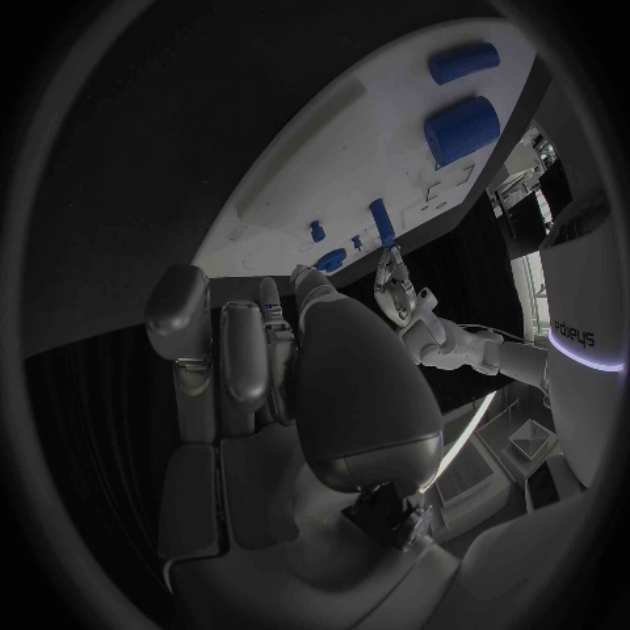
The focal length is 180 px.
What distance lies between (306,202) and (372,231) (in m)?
0.183

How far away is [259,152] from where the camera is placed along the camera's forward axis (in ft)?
0.316

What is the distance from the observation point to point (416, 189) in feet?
0.644

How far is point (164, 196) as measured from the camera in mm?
85

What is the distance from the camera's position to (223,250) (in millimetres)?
167

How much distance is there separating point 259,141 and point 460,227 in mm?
1660

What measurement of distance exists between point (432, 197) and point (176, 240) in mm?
298

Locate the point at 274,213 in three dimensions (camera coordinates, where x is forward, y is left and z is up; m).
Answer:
(0.130, 0.028, 0.065)

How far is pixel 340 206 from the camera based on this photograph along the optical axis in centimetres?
15.8

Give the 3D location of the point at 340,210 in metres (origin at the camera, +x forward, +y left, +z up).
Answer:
(0.166, -0.031, 0.085)

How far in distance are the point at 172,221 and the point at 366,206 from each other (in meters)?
0.188

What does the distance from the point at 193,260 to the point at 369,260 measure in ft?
1.649

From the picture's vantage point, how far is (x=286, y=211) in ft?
0.443

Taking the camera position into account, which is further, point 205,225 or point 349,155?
point 205,225

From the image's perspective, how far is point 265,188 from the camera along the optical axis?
10.2 centimetres

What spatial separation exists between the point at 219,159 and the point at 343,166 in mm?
84

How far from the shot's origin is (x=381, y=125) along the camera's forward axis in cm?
9.5

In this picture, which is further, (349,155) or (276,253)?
(276,253)

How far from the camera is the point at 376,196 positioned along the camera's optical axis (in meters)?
0.161

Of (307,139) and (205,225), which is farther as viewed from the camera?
(205,225)

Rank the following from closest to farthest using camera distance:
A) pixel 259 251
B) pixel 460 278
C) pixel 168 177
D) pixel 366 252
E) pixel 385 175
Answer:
pixel 168 177 < pixel 385 175 < pixel 259 251 < pixel 366 252 < pixel 460 278

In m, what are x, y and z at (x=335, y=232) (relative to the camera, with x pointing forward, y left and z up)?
(0.210, -0.032, 0.082)

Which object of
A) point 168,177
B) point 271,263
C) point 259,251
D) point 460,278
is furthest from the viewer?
point 460,278
